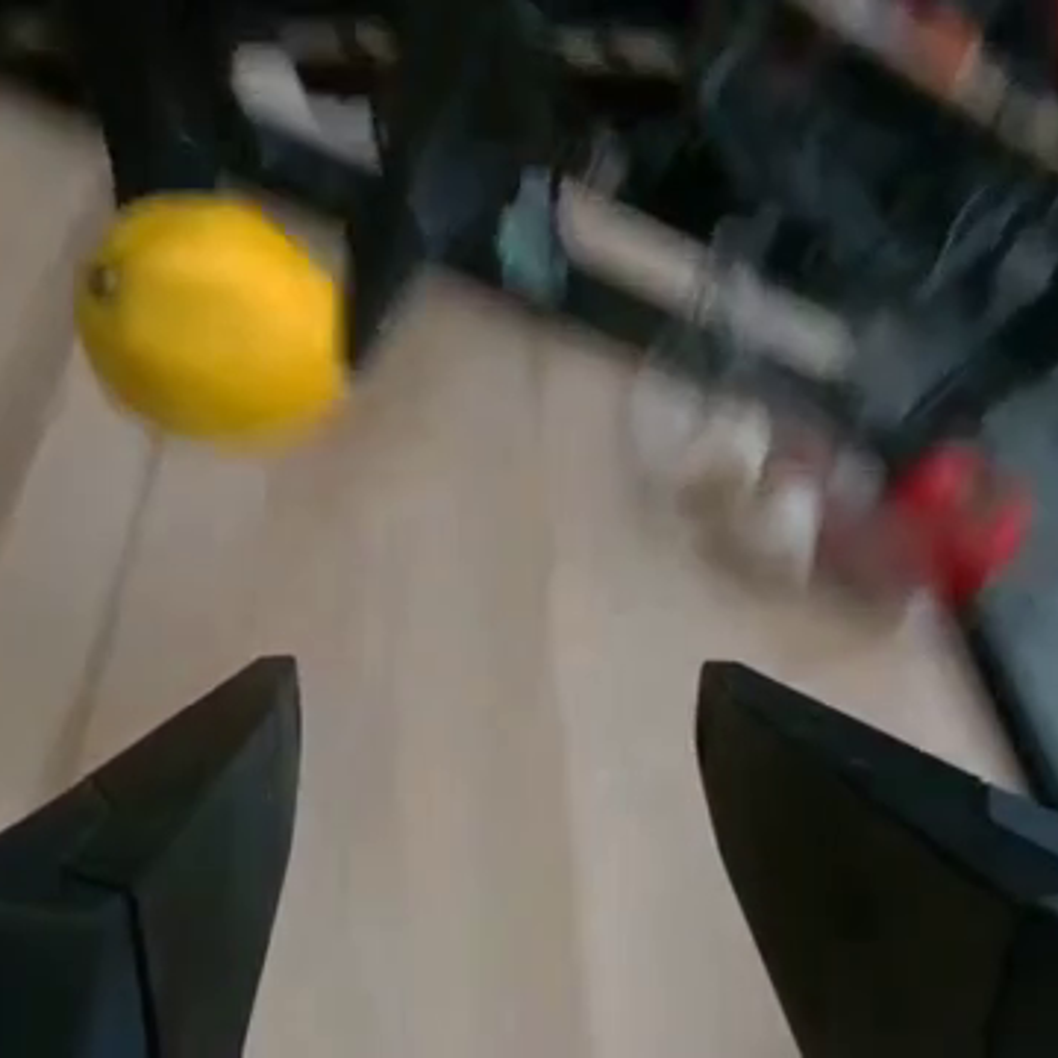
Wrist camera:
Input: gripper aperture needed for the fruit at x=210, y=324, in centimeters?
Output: ~5.0 cm.
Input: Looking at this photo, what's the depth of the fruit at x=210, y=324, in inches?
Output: ~7.0 in.
